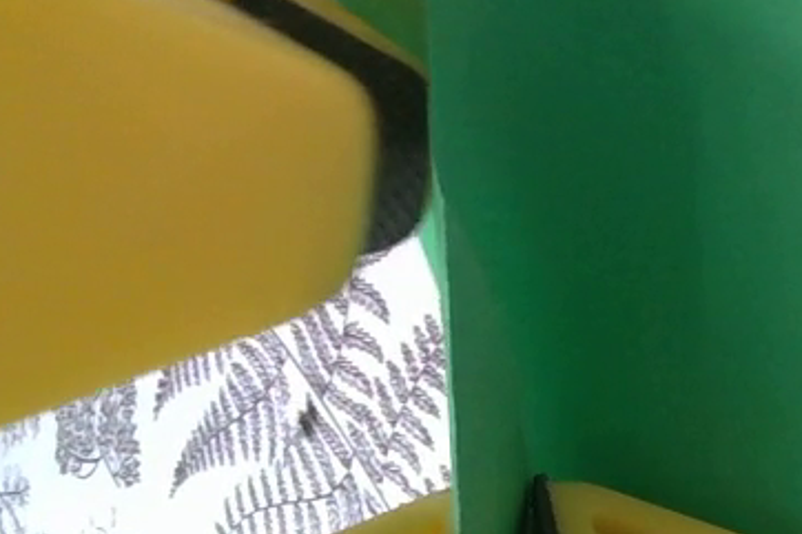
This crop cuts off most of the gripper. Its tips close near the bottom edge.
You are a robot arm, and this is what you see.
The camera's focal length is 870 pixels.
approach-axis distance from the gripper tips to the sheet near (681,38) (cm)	2
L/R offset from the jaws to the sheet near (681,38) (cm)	right: 2
